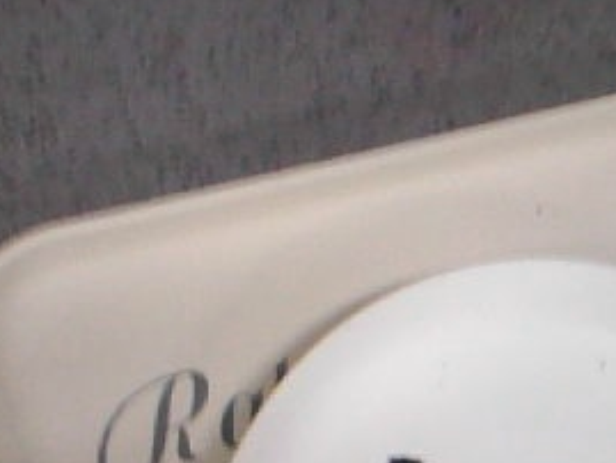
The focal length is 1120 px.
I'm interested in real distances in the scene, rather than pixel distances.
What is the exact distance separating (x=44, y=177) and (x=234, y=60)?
2.42 inches

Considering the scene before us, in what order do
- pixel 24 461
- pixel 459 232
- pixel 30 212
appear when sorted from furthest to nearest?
1. pixel 459 232
2. pixel 30 212
3. pixel 24 461

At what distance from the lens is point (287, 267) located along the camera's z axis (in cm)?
27.1

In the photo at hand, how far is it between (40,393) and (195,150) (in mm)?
74

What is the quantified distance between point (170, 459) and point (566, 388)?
0.099 m

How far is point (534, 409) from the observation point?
0.896 feet

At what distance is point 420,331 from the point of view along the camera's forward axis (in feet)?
0.860

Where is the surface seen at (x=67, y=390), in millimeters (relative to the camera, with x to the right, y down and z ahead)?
(-54, 36, 247)

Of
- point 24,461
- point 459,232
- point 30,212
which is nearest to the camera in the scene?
point 24,461

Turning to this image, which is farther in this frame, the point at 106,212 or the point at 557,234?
the point at 557,234

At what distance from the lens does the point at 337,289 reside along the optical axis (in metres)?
0.272

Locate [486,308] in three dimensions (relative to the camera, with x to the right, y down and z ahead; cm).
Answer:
(4.2, 1.8, 26.8)

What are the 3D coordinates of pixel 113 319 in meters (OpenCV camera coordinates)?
(-0.045, 0.020, 0.256)

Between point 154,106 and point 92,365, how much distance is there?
2.81 inches

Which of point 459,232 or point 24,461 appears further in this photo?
point 459,232

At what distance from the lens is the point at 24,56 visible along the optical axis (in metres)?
0.282

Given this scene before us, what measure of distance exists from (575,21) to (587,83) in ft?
0.069

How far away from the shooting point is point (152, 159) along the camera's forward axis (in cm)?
27.8

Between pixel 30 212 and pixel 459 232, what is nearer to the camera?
pixel 30 212

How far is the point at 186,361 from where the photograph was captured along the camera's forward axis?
10.06 inches

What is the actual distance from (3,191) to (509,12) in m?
0.153

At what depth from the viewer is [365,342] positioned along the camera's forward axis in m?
0.254

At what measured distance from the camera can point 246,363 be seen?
259 millimetres
